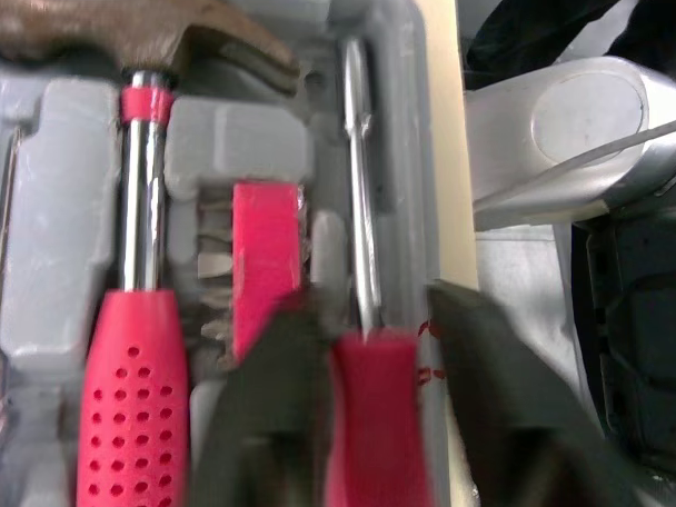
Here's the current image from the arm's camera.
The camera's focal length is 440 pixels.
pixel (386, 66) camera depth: 0.12 meters
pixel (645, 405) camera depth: 0.26 meters
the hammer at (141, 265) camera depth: 0.10 meters
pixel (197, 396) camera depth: 0.10 meters
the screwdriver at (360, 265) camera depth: 0.12 meters
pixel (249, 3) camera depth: 0.11 meters
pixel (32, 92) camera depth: 0.10 meters
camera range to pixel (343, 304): 0.11 meters
